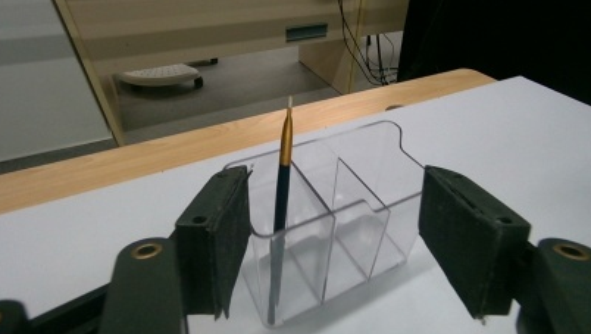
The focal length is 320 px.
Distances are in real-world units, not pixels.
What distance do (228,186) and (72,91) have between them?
4.374 feet

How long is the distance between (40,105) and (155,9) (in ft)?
1.705

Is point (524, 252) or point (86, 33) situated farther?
point (86, 33)

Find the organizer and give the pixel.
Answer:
(362, 208)

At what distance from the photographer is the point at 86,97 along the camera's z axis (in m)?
1.175

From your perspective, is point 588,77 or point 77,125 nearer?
point 588,77

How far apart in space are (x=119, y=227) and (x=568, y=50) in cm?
140.4

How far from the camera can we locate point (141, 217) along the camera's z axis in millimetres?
291

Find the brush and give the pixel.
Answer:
[283, 193]

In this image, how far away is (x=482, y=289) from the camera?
71mm

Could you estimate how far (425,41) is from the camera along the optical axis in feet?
4.501

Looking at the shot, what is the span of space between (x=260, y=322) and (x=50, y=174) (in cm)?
30.9

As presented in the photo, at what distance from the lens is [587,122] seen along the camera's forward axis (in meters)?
0.435

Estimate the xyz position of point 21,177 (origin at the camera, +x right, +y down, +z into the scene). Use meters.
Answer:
(-0.308, 0.012, 0.362)

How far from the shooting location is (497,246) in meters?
0.066

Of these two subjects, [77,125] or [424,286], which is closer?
[424,286]

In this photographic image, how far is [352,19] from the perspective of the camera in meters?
1.533

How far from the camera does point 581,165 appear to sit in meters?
0.360

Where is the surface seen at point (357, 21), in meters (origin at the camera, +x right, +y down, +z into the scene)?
(0.305, -0.708, 1.550)
